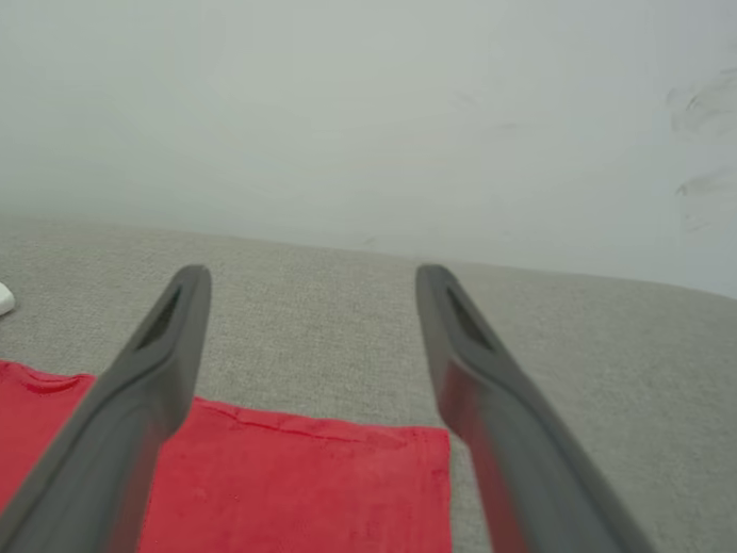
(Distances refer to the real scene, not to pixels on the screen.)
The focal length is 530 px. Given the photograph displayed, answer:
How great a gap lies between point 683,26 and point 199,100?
1.663 ft

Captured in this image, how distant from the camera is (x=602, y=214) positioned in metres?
0.619

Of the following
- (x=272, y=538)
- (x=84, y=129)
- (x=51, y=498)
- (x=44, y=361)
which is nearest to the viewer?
(x=51, y=498)

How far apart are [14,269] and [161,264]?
0.379ft

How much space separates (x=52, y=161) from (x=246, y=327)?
1.570 feet

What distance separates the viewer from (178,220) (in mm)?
658

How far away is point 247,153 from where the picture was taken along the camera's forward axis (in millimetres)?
608

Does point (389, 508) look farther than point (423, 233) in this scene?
No

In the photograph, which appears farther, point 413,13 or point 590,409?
point 413,13

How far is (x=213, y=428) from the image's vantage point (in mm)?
262

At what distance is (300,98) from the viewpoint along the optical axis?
22.56 inches

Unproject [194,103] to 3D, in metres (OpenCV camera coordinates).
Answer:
(-0.205, -0.204, 0.582)

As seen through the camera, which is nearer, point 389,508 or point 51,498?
point 51,498

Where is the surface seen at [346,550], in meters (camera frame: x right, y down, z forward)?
(-0.010, 0.114, 0.222)

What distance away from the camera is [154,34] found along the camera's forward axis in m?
0.546

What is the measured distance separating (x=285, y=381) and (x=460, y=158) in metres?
0.386

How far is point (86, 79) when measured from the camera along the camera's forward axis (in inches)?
22.59

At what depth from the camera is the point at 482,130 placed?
1.902 feet

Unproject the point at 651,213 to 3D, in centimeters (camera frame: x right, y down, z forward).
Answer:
(31.4, -7.2, 61.3)

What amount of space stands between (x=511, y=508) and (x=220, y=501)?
197 mm

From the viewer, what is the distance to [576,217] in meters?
0.622

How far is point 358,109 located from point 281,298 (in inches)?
11.52

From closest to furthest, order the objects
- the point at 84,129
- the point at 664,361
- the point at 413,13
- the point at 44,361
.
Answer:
the point at 44,361, the point at 664,361, the point at 413,13, the point at 84,129
